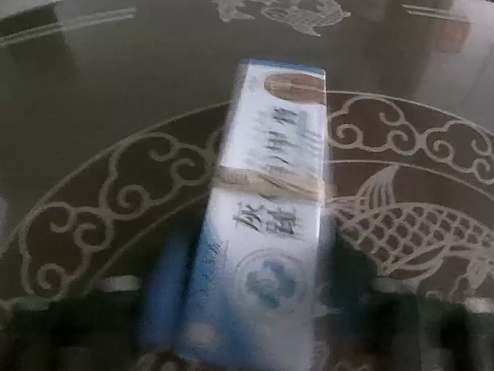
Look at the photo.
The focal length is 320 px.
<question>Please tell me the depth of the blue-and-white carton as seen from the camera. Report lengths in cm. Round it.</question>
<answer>around 9 centimetres</answer>
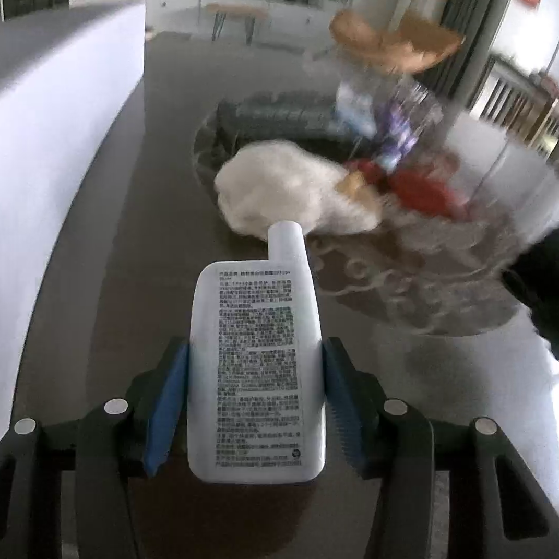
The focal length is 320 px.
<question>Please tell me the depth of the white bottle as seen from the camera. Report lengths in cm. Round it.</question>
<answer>around 11 centimetres</answer>
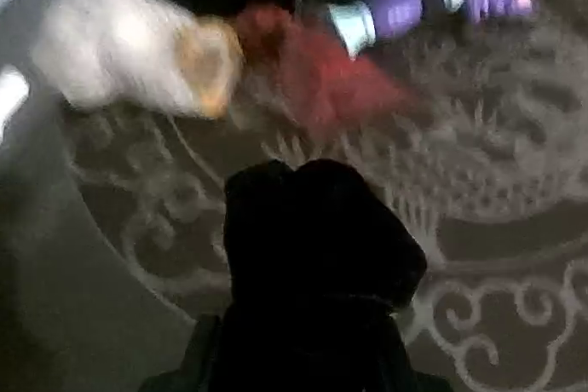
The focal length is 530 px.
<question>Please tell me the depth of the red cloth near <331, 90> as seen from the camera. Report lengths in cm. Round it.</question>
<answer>around 19 centimetres</answer>
